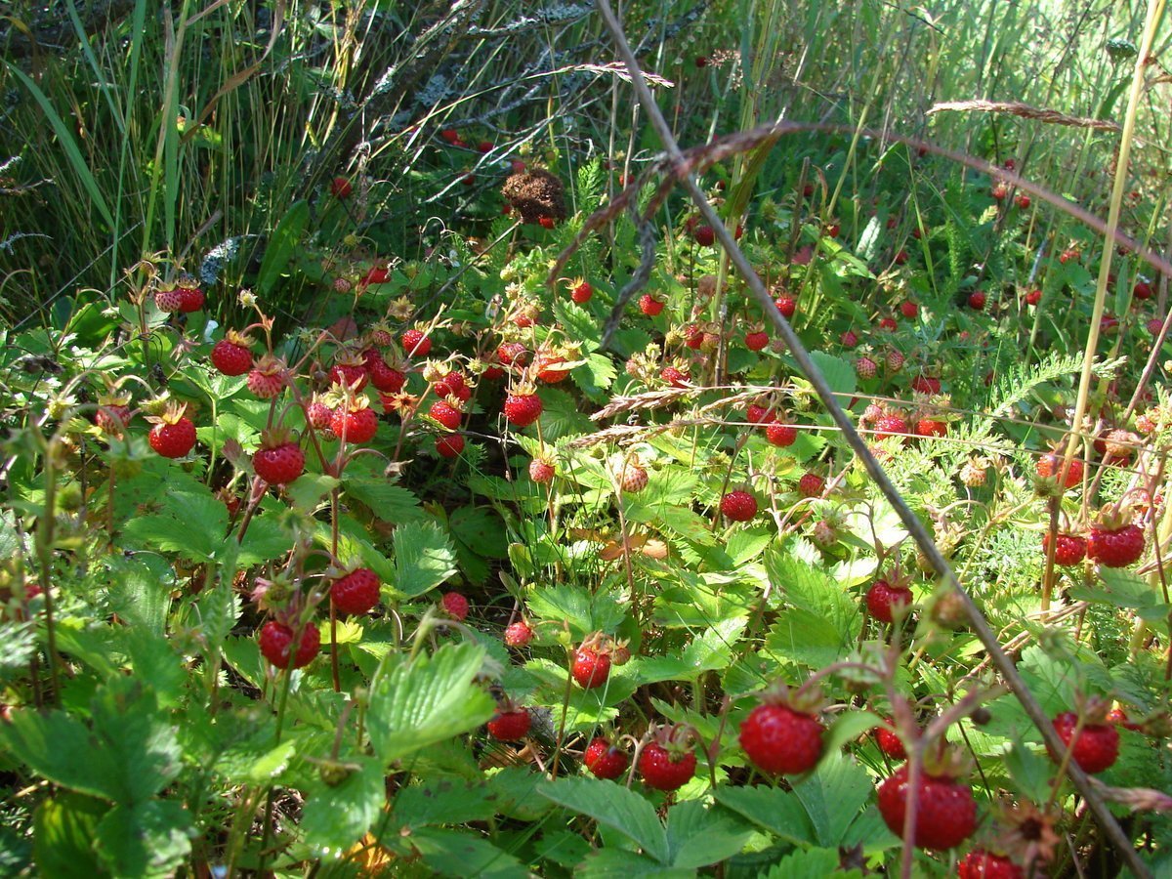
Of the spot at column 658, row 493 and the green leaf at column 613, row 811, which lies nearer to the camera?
Closer: the green leaf at column 613, row 811
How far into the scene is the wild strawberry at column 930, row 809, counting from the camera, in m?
Its depth is about 0.182 meters.
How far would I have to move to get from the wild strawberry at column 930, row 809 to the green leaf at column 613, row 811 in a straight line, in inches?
The distance is about 2.4 inches.
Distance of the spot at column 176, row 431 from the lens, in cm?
The camera is 27.3 centimeters from the spot at column 176, row 431.
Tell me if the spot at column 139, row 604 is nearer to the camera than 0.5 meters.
Yes.
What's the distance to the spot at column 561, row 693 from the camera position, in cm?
Somewhere near 26.9 centimeters.
